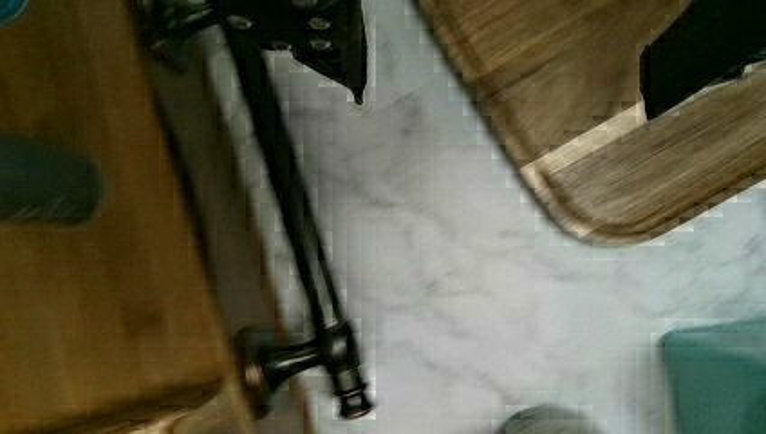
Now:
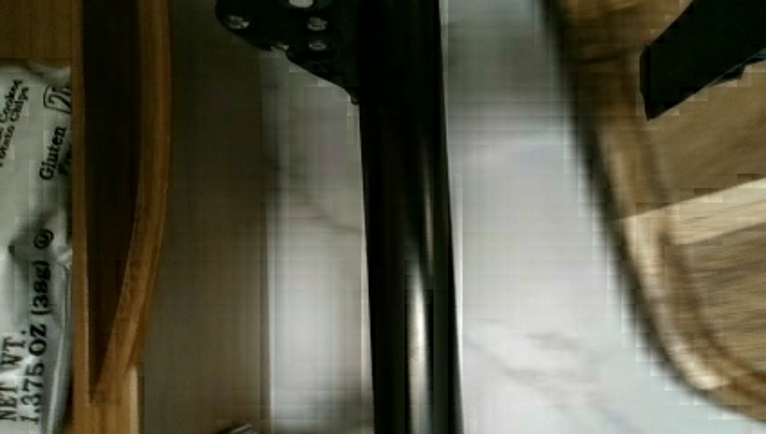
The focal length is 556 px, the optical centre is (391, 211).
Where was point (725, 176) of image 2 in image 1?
[564, 135]
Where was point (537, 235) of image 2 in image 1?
[486, 187]
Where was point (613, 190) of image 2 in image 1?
[512, 156]
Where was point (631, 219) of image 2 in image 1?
[524, 168]
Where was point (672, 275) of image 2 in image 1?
[551, 189]
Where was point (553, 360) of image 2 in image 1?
[509, 244]
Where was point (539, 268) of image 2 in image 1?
[491, 202]
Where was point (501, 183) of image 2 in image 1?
[462, 166]
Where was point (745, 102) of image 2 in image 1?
[565, 98]
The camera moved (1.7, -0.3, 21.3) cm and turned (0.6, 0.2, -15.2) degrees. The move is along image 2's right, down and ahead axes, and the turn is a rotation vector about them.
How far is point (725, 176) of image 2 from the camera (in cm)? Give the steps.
Match in image 1: (564, 135)
Lens distortion: small
With the camera's turn undone = (564, 135) rotated by (-0.6, -0.2, 15.2) degrees = (575, 189)
Parallax in x = 575 − 725 = -150 px
Pixels from centre = 575 − 391 = 184 px
Depth = (focal length × move right − pixels from centre × move ahead) / parallax = (556 × 1.7 − 184 × 21.3) / (-150) = (945.2 − 3919.2) / (-150) = -2974 / (-150) = 19.8 cm
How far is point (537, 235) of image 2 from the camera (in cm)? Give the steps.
Match in image 1: (486, 187)
Lens distortion: small
With the camera's turn undone = (486, 187) rotated by (-0.6, -0.2, 15.2) degrees = (486, 218)
Parallax in x = 486 − 537 = -51 px
Pixels from centre = 486 − 391 = 95 px
Depth = (focal length × move right − pixels from centre × move ahead) / parallax = (556 × 1.7 − 95 × 21.3) / (-51) = (945.2 − 2023.5) / (-51) = -1078.3 / (-51) = 21.1 cm
